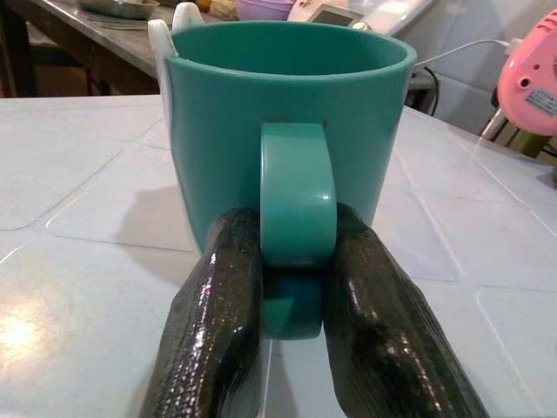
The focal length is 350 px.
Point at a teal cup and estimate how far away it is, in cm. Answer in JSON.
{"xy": [285, 109], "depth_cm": 8.4}
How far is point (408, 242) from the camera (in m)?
0.218
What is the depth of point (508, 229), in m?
0.267
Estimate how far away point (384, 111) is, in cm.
10.1
